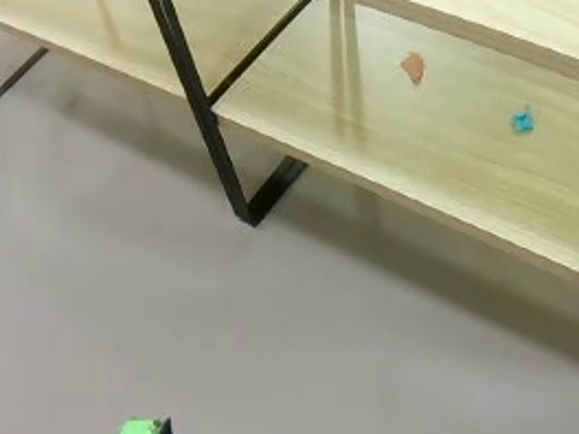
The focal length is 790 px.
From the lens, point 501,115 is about 578 millimetres away.
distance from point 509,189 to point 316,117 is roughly 161 millimetres
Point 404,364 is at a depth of 647 millimetres.
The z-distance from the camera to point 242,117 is 621 millimetres.
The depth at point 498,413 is 606 millimetres.
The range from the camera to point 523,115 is 573 millimetres.
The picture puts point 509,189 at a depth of 535 millimetres.
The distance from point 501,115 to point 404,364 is 222 millimetres.
